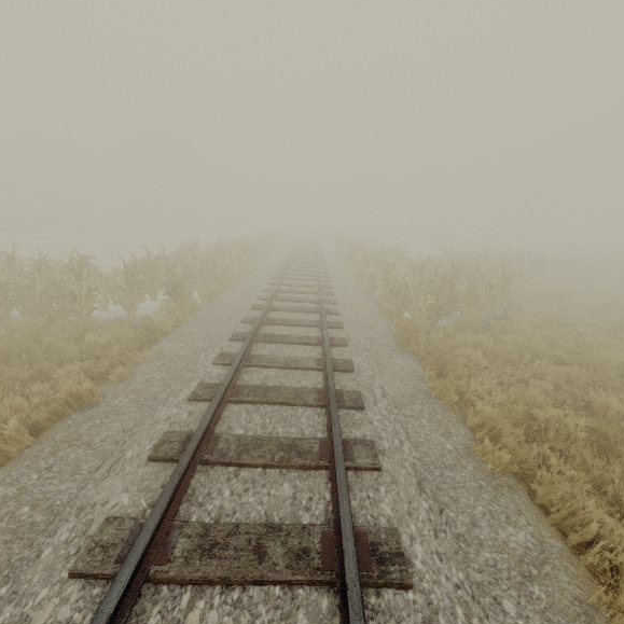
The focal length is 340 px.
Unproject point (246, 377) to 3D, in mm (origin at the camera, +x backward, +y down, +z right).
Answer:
(-5679, 1079, -1070)

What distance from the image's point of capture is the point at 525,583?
109 inches

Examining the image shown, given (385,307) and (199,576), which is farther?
(385,307)

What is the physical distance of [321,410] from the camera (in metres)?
4.86

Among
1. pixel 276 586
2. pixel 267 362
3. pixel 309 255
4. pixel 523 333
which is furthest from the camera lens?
pixel 309 255

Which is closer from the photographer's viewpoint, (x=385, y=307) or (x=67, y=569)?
(x=67, y=569)

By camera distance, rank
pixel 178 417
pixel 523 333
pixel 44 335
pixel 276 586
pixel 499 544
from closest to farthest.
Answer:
pixel 276 586 → pixel 499 544 → pixel 178 417 → pixel 44 335 → pixel 523 333

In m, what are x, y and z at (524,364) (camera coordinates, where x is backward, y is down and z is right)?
(-8.10, 1.26, 5.06)

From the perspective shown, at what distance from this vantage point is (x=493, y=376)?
22.7ft

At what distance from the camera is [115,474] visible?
352 centimetres

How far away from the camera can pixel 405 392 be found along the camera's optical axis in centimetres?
580

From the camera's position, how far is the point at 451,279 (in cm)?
1212

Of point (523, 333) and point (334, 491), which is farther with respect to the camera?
point (523, 333)

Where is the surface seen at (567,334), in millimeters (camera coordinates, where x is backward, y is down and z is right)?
(-9595, 639, 7216)

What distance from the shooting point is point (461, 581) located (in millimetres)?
2712

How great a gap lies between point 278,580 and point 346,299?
9.89 m

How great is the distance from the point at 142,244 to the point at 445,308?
3308cm

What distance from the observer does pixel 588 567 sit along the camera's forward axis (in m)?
3.34
